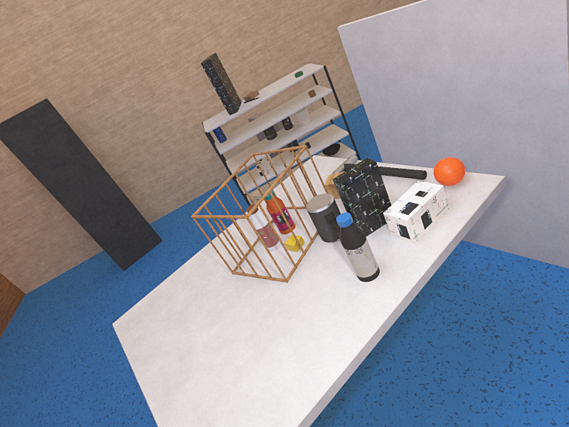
Comparing the block located at 294,244 and the bottle located at 357,248, the more distant object is the block.
Between the box located at 364,195 and the point at 495,312, the object deeper in the scene is the point at 495,312.
The point at 402,414 is at a depth of 114.7 cm.
